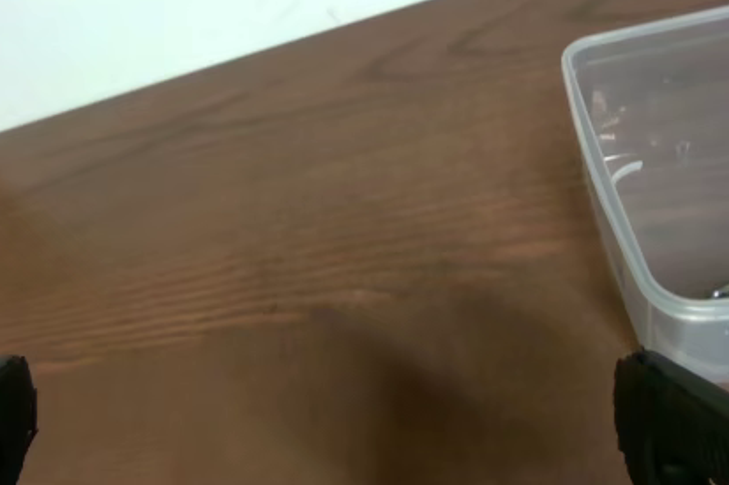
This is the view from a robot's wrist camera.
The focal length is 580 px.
**What is the projected distance from the fingertips to the box at pixel 705,89 along the approach direction?**
11.1 in

**Where does the box at pixel 705,89 sit laterally compared with the fingertips?**
9.3 in right

